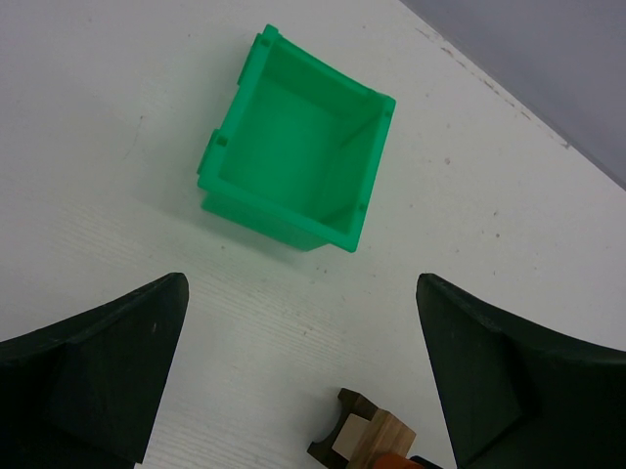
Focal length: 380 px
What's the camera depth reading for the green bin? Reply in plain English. The green bin is at a depth of 37.0 centimeters.
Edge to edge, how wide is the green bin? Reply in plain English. The green bin is roughly 12.3 centimeters across.
